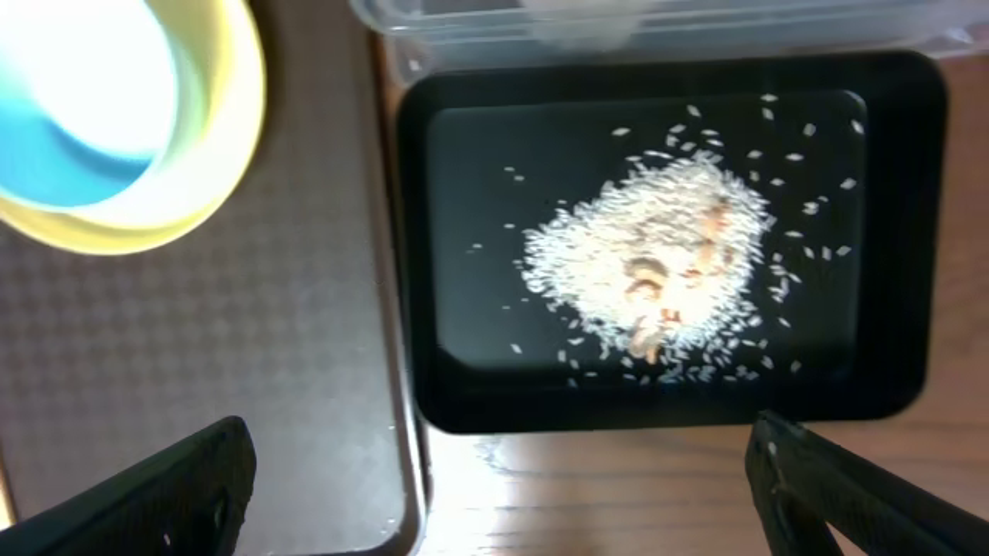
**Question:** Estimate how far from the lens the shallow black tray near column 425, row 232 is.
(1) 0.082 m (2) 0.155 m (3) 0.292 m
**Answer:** 3

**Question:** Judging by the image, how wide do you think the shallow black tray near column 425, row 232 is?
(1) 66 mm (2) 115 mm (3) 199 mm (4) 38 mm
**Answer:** 3

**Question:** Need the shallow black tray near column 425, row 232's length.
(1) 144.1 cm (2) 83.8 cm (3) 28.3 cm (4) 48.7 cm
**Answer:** 3

